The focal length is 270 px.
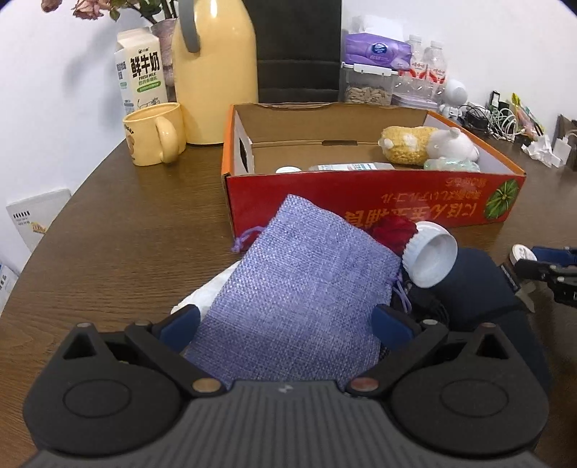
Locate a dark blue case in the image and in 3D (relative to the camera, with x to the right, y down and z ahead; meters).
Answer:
(483, 284), at (0.144, 0.032, 0.156)

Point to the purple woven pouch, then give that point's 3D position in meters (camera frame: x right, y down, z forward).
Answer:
(299, 288), at (0.007, 0.027, 0.148)

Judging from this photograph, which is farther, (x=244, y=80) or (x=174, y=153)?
(x=244, y=80)

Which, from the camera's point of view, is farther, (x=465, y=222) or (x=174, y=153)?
(x=174, y=153)

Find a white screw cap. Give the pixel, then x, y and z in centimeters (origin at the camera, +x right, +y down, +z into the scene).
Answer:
(431, 254), at (9.9, 0.9, 16.5)

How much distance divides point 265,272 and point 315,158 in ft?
0.82

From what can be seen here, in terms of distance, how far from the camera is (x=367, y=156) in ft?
1.21

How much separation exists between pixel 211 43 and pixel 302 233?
12.78 inches

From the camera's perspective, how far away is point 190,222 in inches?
9.99

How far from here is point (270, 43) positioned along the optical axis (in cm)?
42.0

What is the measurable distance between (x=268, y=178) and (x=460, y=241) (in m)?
0.20

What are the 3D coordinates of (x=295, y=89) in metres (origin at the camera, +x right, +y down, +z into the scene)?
(0.018, -0.306, 0.482)

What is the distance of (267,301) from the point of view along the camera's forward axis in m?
0.14

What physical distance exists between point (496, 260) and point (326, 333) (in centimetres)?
20.7

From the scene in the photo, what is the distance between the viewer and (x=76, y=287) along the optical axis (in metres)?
0.19

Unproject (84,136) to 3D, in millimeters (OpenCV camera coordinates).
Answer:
(-575, -297, 565)

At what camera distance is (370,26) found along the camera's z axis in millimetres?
423

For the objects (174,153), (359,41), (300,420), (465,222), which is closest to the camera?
(300,420)

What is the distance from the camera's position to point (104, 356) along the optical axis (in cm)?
6.3

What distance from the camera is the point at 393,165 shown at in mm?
350
